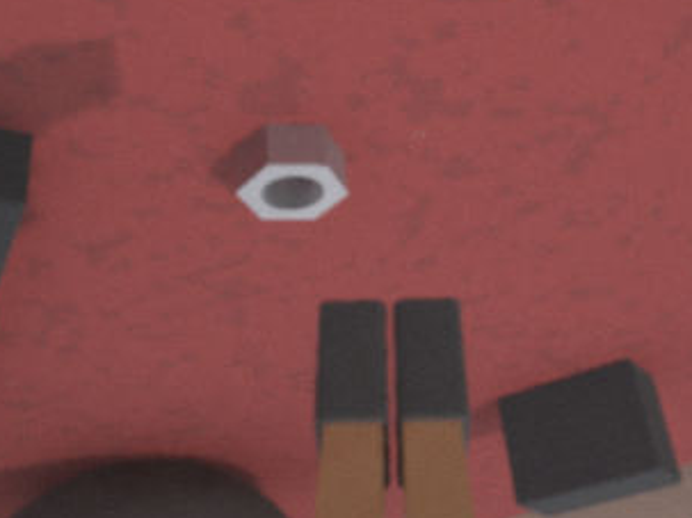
Q: Determine the additional camera distance of the surface at x=167, y=357 over the surface at x=154, y=233. Answer in inches. Roughly is fine.
A: 3 inches
Q: Distance from the surface at x=243, y=28 to the block @ x=588, y=439 (inches)? Roughly is fine.
A: 11 inches
Q: closest to cam between the nut @ x=291, y=156 and the block @ x=588, y=439?
A: The nut
Q: The surface at x=243, y=28 vs the surface at x=505, y=400, which is nearer the lens?
A: The surface at x=243, y=28
